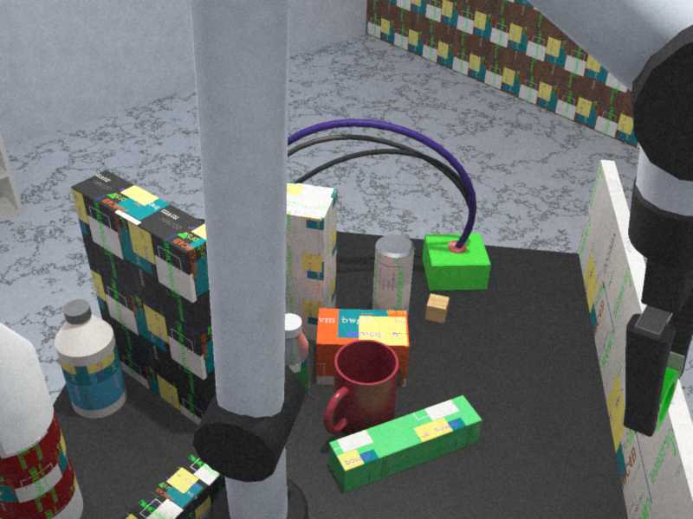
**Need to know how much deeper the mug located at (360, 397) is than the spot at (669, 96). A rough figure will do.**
52cm.

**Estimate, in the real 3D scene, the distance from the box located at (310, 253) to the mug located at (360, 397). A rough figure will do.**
20cm.

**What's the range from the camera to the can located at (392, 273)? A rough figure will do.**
103cm.

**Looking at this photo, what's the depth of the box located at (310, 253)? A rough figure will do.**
98cm.

